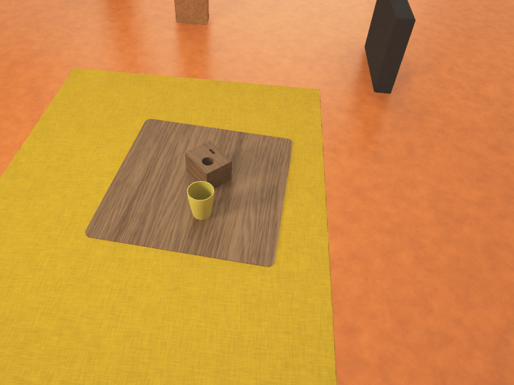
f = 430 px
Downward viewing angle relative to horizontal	47 deg
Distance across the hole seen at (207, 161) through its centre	0.027 meters
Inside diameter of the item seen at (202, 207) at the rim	0.051 meters
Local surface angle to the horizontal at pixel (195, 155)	1 deg
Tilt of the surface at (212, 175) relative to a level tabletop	89 deg
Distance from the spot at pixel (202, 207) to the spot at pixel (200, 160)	0.130 meters
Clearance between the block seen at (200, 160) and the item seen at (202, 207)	0.035 meters
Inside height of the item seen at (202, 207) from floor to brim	0.065 meters
